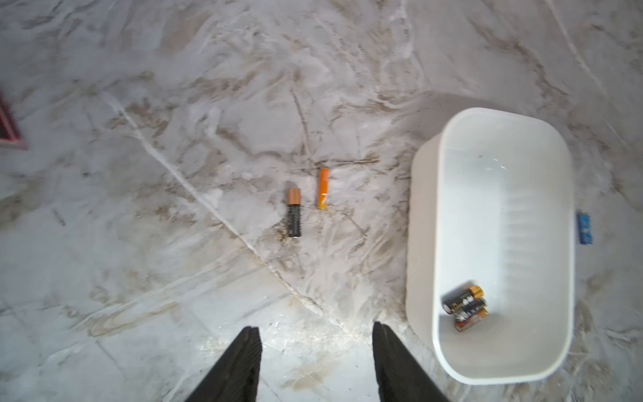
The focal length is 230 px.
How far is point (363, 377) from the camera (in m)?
0.251
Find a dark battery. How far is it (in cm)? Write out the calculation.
Position in the image: (463, 325)
Opposite edges: (455, 328), (487, 312)
Size in pixels = √((487 - 455)² + (328 - 312)²) = 36 px
Physical size ≈ 4.5 cm
Depth = focal length × physical size / size in pixels = 230 × 4.5 / 36 = 28.8 cm
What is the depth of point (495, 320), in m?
0.286
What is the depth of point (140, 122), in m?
0.217
